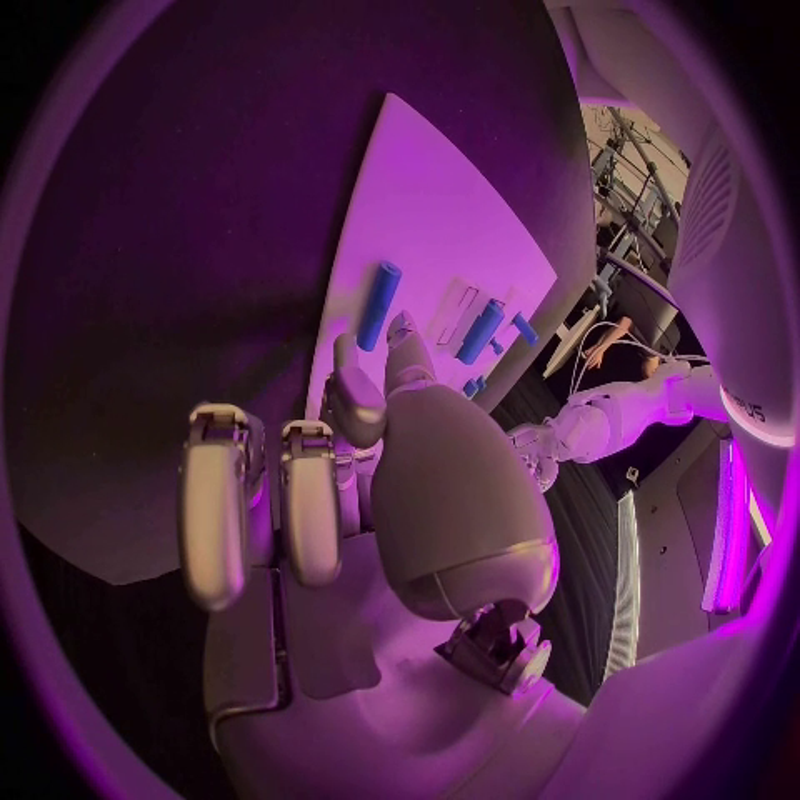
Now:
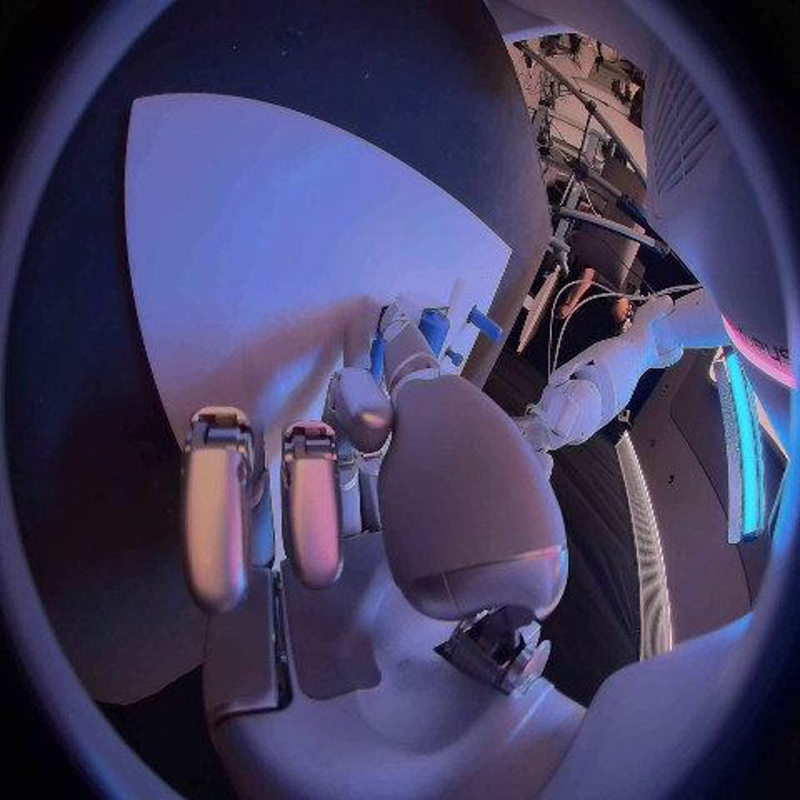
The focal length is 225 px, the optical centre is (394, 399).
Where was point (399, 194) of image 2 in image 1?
[491, 212]
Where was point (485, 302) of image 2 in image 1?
[528, 312]
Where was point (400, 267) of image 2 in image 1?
[480, 261]
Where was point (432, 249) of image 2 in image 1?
[501, 256]
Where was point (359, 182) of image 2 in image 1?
[473, 198]
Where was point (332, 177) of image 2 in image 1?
[461, 190]
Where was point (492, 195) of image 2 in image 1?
[550, 228]
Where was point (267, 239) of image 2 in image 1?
[420, 212]
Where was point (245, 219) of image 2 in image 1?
[414, 195]
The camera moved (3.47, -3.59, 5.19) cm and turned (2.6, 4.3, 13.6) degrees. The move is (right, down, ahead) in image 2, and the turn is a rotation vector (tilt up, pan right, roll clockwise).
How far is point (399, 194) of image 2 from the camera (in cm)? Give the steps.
Match in image 1: (491, 212)
Lens distortion: too large to triangulate
Depth: about 10.5 cm
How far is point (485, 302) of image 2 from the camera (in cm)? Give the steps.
Match in image 1: (528, 312)
Lens distortion: too large to triangulate
Depth: about 29.9 cm
